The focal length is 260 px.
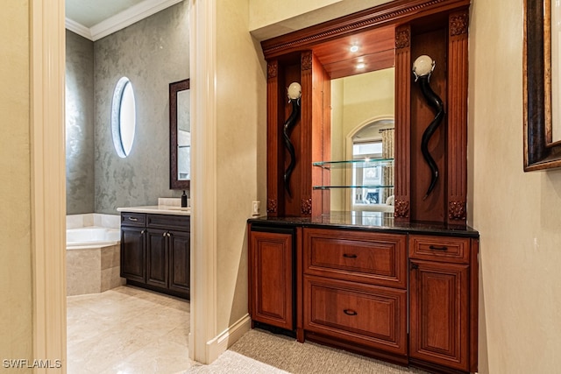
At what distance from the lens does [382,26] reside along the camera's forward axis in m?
2.03

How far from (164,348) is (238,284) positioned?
0.71 meters

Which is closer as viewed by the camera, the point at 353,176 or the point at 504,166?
the point at 504,166

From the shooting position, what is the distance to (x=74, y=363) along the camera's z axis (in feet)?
5.94

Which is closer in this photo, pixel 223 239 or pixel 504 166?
pixel 504 166

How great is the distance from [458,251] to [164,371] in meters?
2.03

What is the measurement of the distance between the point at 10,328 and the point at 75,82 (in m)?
4.45

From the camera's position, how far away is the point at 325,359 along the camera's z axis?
72.4 inches

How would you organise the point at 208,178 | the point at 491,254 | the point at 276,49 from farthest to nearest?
the point at 276,49 → the point at 208,178 → the point at 491,254

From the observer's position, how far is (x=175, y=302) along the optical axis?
2863 millimetres

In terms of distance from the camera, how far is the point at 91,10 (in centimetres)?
379

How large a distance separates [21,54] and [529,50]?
1680 mm

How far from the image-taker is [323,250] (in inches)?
77.1

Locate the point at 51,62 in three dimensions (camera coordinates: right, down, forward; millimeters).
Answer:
(-887, -482, 1012)

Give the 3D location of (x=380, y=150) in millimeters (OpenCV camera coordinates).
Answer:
(899, -330, 2344)

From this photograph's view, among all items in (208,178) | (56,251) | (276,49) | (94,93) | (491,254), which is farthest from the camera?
(94,93)

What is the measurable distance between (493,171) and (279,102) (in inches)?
71.6

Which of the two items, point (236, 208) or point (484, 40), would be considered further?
point (236, 208)

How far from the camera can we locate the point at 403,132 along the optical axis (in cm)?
205

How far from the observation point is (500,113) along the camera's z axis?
46.1 inches

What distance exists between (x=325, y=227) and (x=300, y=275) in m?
0.44

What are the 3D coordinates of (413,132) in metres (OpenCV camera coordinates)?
(1.08, -0.44, 2.13)

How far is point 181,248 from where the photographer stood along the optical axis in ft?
9.23
